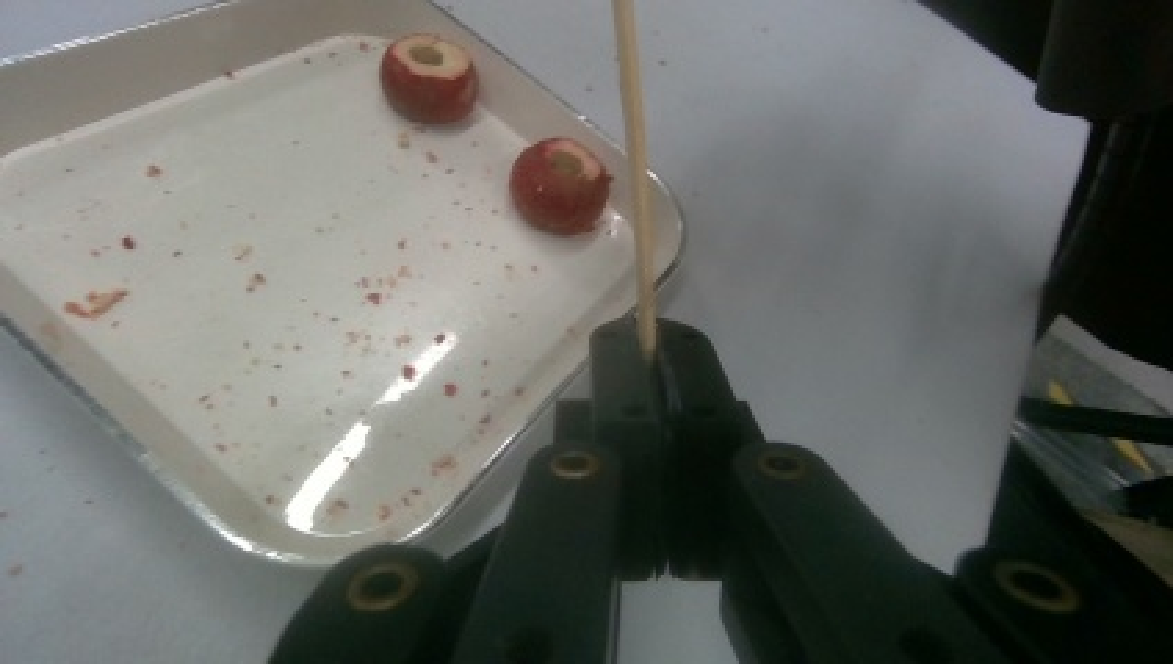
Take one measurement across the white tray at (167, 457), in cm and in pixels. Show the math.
Actual size ≈ 14.9 cm
Edge pixels: (72, 44), (524, 430)
Size in pixels = √((524 - 72)² + (430 - 44)²) = 594 px
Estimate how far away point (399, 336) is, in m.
0.153
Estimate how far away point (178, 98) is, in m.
0.170
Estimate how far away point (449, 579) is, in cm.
5.9
